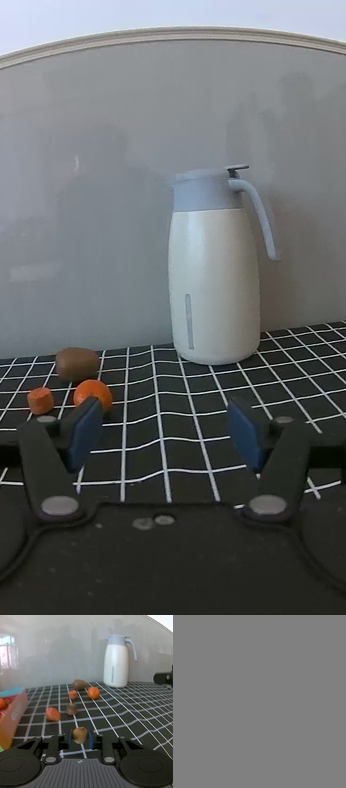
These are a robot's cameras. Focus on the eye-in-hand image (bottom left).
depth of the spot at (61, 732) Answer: 20.1 centimeters
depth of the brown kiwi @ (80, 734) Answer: 11.9 centimeters
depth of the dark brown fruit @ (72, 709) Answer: 25.4 centimeters
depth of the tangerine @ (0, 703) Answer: 25.4 centimeters
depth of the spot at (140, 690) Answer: 46.5 centimeters
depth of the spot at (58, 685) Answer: 49.1 centimeters
